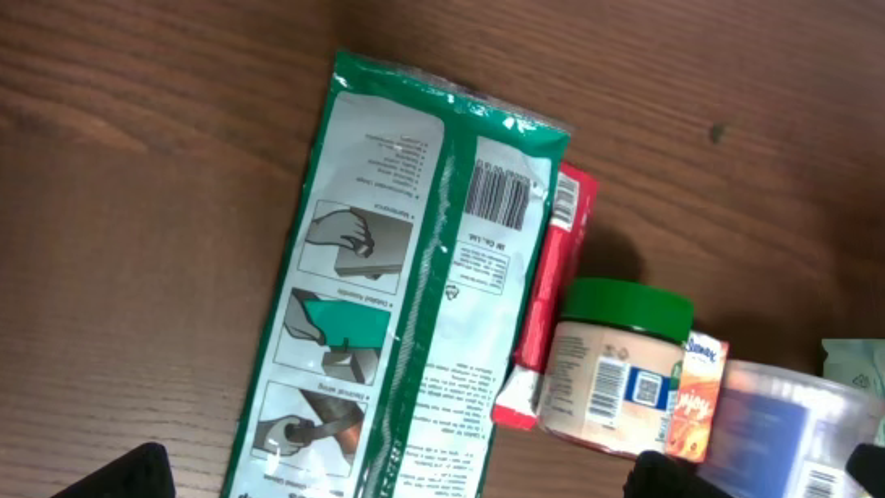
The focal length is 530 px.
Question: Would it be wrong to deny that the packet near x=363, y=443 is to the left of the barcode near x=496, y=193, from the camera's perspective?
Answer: yes

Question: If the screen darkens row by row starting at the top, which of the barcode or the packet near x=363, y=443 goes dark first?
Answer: the barcode

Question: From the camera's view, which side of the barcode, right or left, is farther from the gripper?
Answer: right

